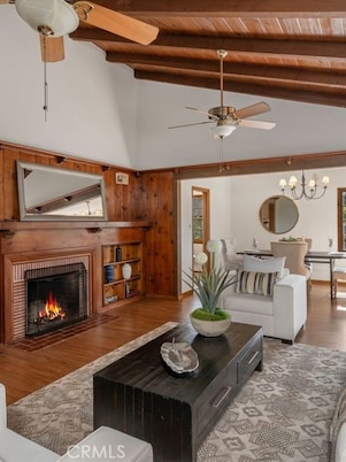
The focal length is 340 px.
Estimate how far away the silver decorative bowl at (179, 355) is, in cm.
211.9
